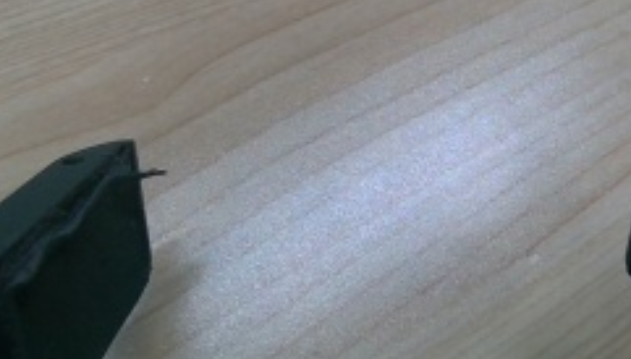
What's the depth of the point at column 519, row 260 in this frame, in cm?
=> 11.8 cm
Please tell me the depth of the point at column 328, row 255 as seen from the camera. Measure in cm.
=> 11.7 cm
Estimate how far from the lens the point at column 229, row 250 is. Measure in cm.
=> 11.6 cm
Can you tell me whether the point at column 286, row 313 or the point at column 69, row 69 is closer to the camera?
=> the point at column 286, row 313
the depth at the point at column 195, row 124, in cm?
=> 12.9 cm
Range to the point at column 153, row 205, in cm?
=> 12.0 cm
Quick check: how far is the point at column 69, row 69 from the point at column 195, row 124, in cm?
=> 3.2 cm
